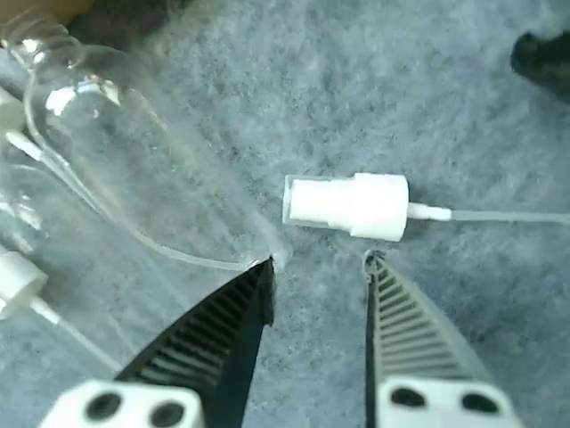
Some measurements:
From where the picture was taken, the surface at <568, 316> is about 15.8 centimetres away.
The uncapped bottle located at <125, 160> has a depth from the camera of 15.7 centimetres.
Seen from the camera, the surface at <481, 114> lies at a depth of 14.1 centimetres.
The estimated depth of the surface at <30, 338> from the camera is 18.3 centimetres.
